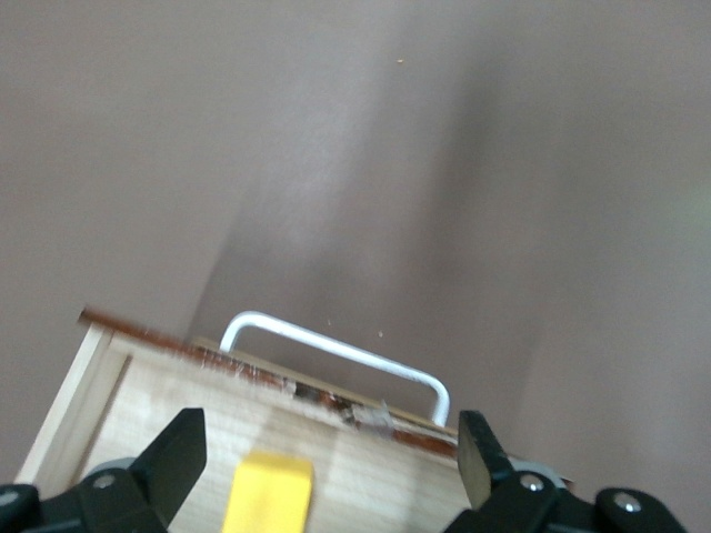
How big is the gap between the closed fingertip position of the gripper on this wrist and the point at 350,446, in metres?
0.179

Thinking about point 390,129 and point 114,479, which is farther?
point 390,129

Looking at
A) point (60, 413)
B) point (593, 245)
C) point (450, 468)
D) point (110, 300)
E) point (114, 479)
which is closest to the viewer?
point (114, 479)

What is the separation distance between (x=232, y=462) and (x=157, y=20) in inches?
18.96

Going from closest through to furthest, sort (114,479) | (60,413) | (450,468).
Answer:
1. (114,479)
2. (60,413)
3. (450,468)

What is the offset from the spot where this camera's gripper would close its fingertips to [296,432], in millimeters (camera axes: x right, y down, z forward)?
(-38, 61, 163)

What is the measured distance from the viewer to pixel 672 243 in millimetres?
489

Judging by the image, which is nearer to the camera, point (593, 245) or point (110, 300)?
point (110, 300)

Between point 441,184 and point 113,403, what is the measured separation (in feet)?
1.228

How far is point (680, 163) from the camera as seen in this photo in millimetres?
504

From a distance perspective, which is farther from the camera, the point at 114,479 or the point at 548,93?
the point at 548,93

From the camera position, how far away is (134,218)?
1.488 ft

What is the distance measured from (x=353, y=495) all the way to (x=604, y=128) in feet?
1.589

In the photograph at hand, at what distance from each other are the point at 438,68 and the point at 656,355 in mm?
407

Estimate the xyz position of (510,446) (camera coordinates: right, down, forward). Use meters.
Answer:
(0.158, 0.183, 0.445)

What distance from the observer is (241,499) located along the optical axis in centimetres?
29.1

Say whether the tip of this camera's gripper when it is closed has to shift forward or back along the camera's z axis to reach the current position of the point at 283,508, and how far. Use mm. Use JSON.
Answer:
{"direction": "forward", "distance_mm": 128}

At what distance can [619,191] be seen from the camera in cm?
49.5

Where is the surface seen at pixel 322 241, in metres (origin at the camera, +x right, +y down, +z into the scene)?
(-0.039, -0.032, 0.463)

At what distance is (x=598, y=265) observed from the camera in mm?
480

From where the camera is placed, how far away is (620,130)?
50.6cm

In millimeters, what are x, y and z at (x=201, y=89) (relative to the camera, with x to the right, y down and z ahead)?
(-176, -204, 479)

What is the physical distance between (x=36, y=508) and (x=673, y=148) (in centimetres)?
63.9

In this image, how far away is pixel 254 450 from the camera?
1.065ft

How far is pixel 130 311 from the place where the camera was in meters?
0.439

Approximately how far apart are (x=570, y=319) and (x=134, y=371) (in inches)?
16.79

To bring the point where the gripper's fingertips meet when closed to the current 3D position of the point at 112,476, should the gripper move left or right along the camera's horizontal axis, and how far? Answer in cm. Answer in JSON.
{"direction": "left", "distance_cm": 5.1}
